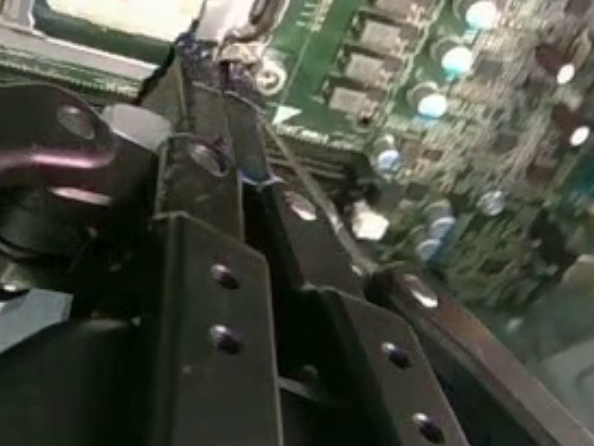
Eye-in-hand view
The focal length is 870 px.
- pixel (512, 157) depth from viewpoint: 0.27 metres.
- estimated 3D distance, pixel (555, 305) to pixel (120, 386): 0.23 metres.
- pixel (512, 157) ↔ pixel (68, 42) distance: 0.14 metres.
